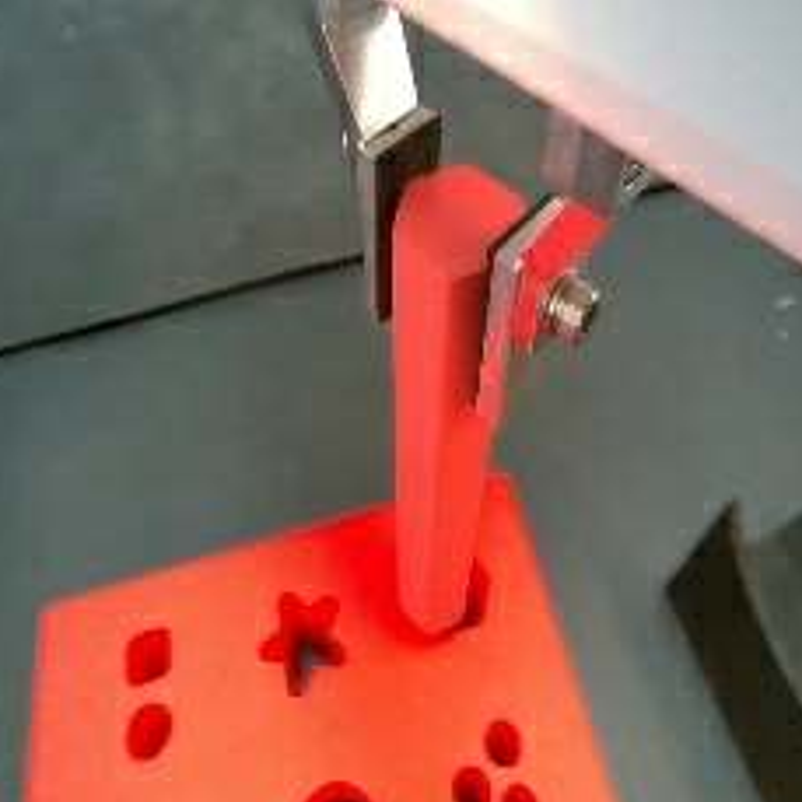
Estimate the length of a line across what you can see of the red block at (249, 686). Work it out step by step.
Real span ≈ 23.5 cm
Edge pixels: (36, 686), (576, 686)
Span in pixels = 576 - 36 = 540 px
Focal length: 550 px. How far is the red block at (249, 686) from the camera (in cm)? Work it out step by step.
Depth = focal length × real span / span in pixels = 550 × 23.5 / 540 = 23.9 cm
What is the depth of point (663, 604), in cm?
31.2
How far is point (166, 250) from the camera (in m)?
0.385
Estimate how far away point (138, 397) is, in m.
0.364
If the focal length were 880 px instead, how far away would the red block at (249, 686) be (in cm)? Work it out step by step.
Depth = focal length × real span / span in pixels = 880 × 23.5 / 540 = 38.3 cm
